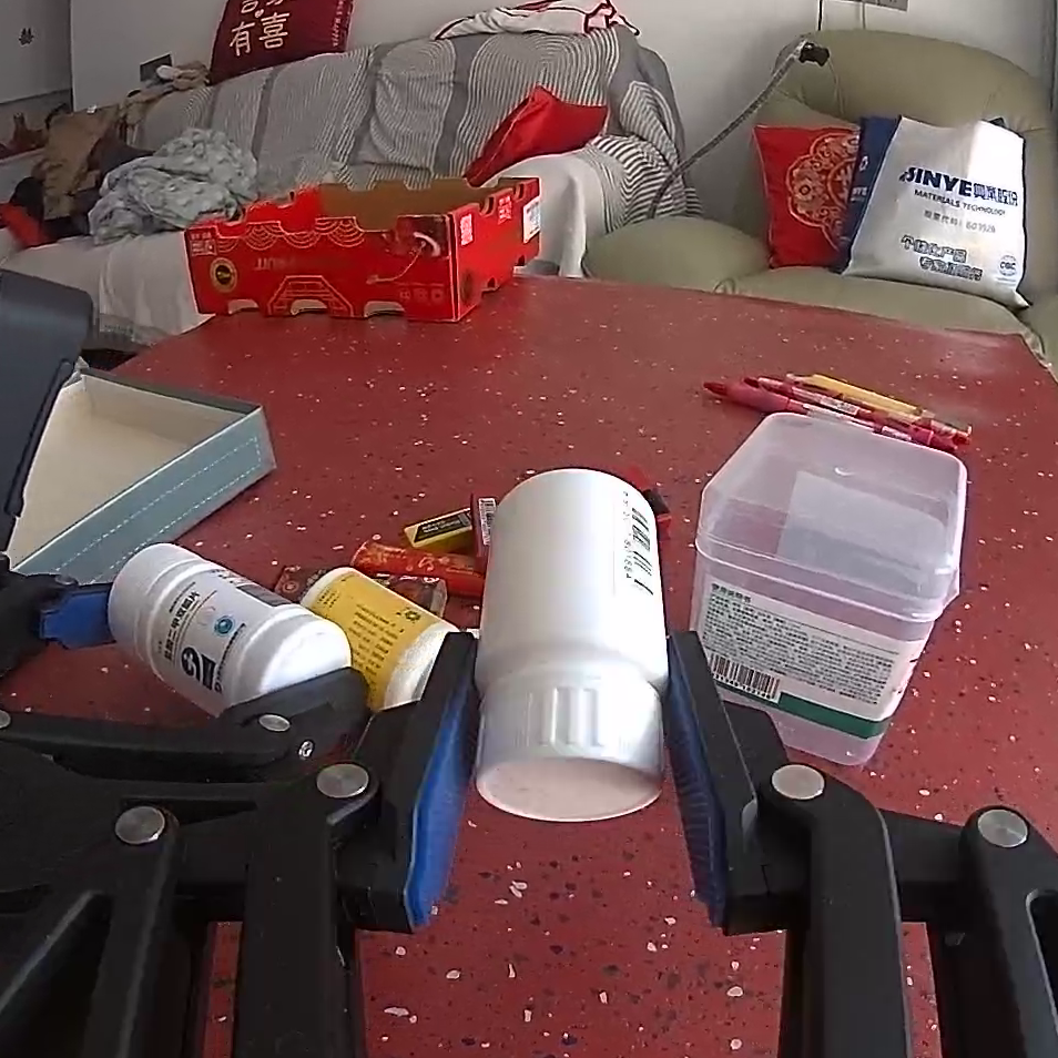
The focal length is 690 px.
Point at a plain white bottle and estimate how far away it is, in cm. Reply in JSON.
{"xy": [575, 660], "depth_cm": 9.9}
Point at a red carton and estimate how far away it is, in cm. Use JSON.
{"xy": [328, 250], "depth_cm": 52.9}
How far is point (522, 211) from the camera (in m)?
0.653
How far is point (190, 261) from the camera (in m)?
0.567
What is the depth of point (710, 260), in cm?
106.7
